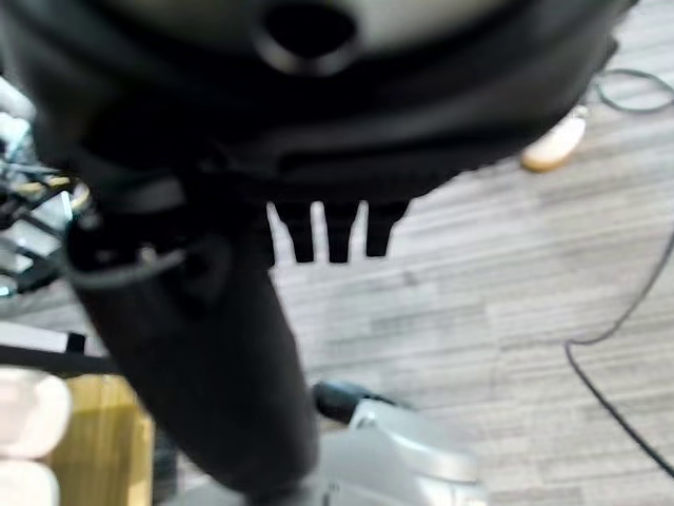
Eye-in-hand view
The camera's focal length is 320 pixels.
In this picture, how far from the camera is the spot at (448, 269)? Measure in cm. 59.8 cm
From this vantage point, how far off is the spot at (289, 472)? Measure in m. 0.101 m
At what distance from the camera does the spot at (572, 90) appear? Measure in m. 0.050 m
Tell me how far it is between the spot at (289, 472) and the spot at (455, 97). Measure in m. 0.111 m
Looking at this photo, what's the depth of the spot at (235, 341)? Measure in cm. 7.2 cm
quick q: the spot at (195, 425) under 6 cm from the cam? No
